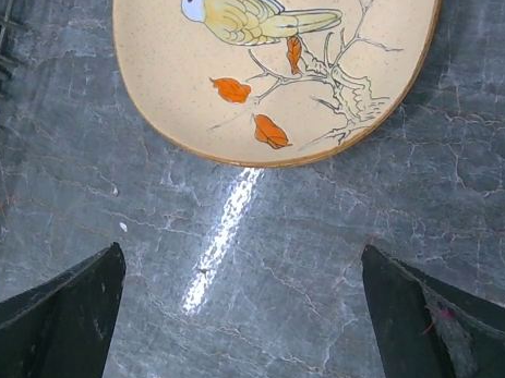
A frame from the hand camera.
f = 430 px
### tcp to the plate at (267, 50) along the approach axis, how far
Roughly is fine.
around 15 cm

